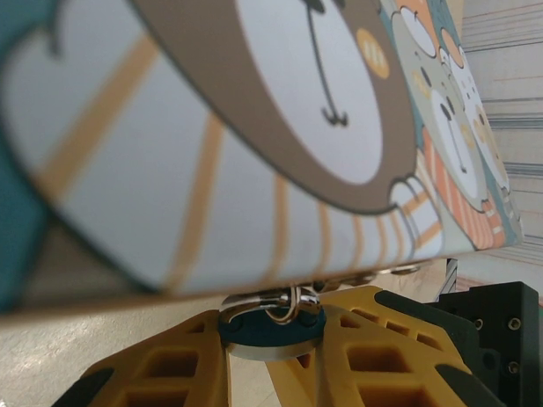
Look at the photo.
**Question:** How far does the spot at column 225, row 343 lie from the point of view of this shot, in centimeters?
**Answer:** 7.7 centimeters.

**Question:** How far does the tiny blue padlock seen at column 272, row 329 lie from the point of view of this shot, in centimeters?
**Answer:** 8.0 centimeters.

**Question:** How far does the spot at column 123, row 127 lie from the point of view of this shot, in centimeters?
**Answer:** 3.4 centimeters.

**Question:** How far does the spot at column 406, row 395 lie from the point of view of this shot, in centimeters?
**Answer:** 5.9 centimeters.

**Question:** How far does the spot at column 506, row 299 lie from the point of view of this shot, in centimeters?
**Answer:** 13.5 centimeters.

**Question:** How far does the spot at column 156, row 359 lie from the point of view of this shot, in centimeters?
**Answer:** 7.0 centimeters.

